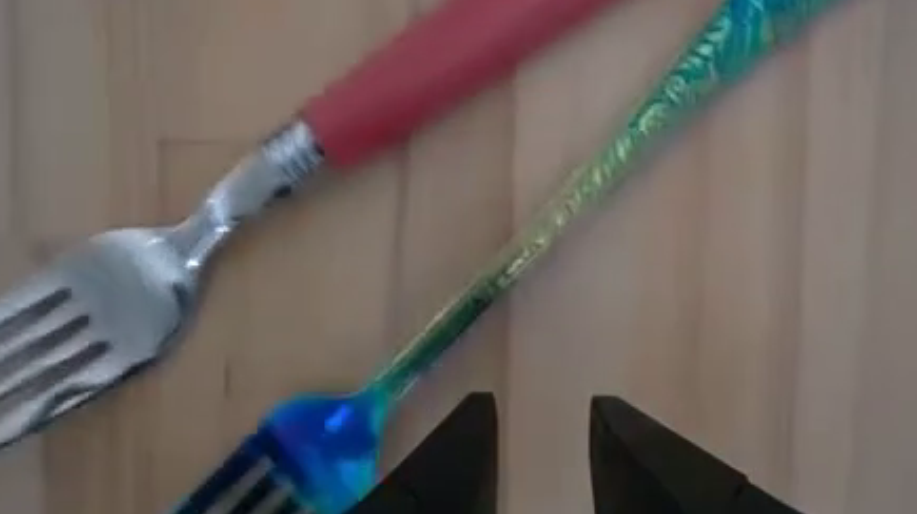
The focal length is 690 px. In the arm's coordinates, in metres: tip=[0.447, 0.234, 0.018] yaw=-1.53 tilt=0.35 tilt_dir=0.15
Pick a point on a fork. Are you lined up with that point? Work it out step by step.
Fork: pixel (68, 335)
Going straight down, the gripper lands at: (555, 412)
Offset right in the image ≈ -0.088 m
Offset up in the image ≈ 0.016 m
Image right, in the arm's axes = (cos(yaw), sin(yaw)) = (cos(-1.53), sin(-1.53)) = (0.041, -0.999)
Image up, in the arm's axes = (-sin(yaw), cos(yaw)) = (0.999, 0.041)
Move = offset right * image right + offset up * image up = -0.088 * (0.041, -0.999) + 0.016 * (0.999, 0.041) = (0.012, 0.089) m
Target = tip + move = (0.447, 0.234) + (0.012, 0.089) = (0.459, 0.323) m
Distance to move = sqrt(0.012^2 + 0.089^2) = 0.090 m
Lined up (within 0.02 m)? 0.090 >= 0.02, so no
